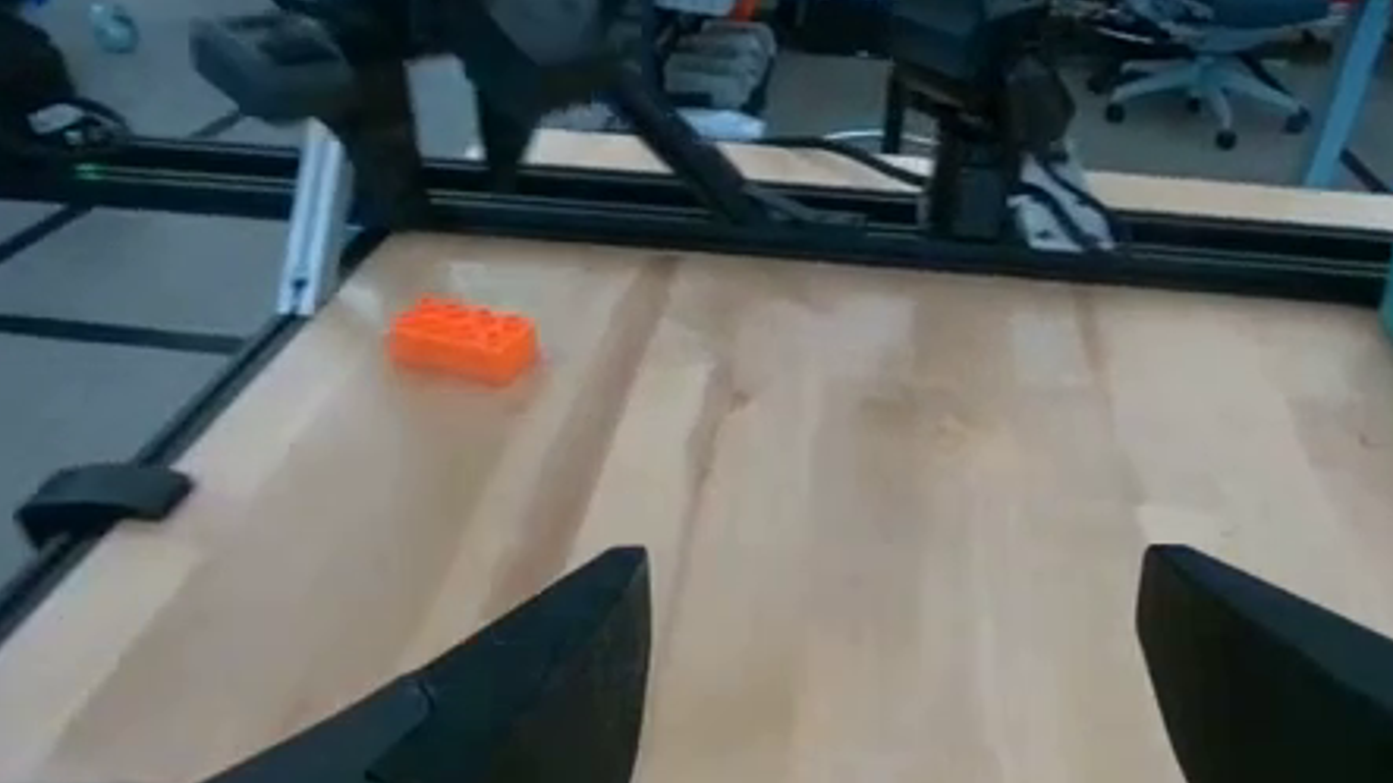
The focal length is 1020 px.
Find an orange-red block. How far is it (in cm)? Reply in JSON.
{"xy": [466, 341], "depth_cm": 48.5}
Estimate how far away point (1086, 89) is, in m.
3.391
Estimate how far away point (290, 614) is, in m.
0.364
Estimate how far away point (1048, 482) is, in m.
0.447
